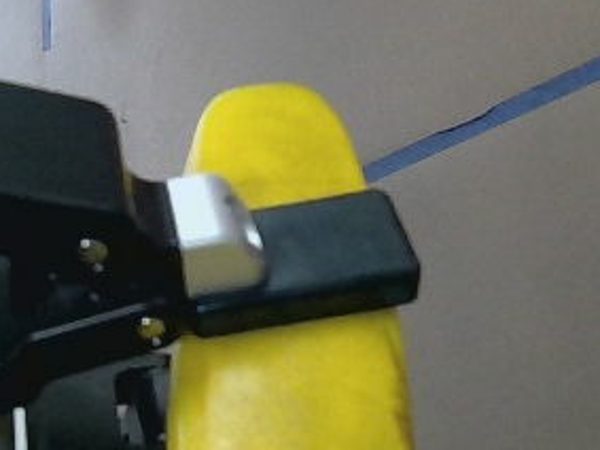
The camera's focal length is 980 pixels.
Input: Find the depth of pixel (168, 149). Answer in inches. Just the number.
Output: 23.0
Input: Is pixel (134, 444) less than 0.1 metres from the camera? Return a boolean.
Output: False
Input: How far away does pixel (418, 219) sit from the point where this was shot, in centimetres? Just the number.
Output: 45.7
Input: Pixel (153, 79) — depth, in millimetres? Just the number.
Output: 611
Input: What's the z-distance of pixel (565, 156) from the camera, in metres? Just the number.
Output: 0.421
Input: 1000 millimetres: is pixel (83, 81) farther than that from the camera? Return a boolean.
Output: False
